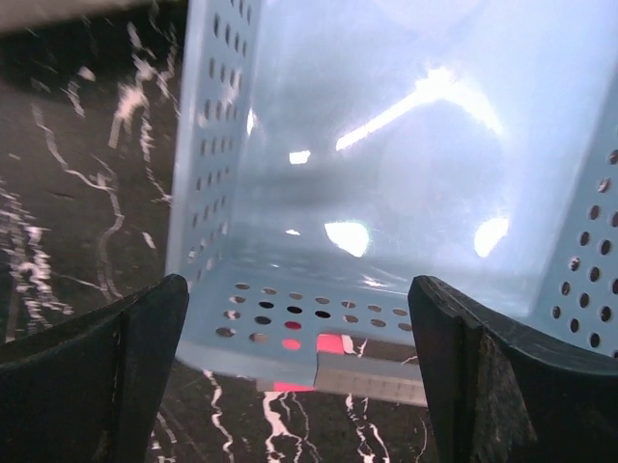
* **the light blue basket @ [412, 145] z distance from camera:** 9.0 inches
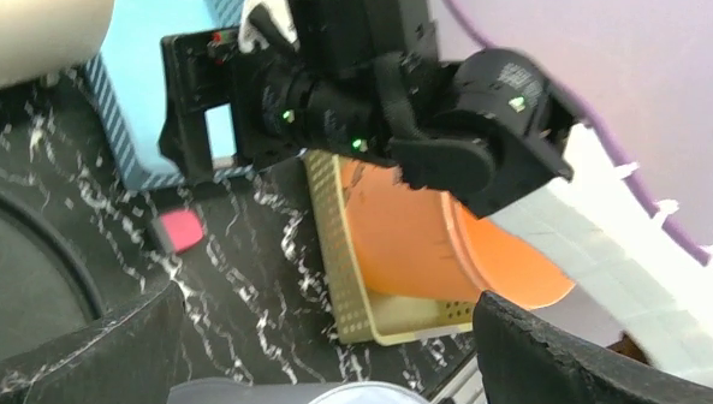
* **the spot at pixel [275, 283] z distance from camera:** 24.9 inches
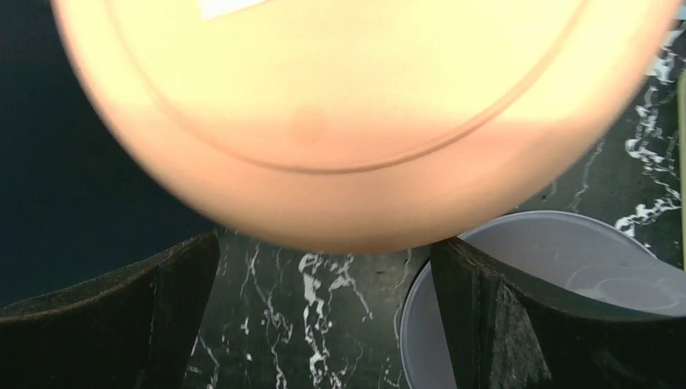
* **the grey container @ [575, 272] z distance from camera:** 12.8 inches
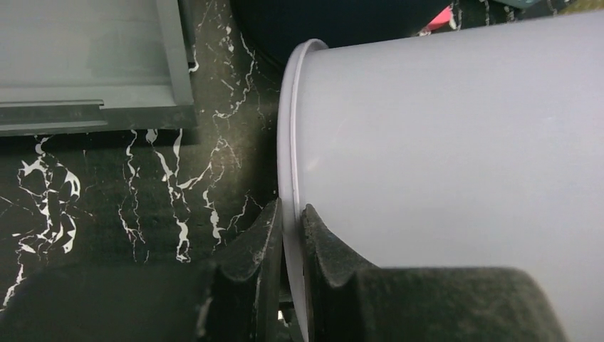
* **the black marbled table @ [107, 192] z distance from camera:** 12.0 inches
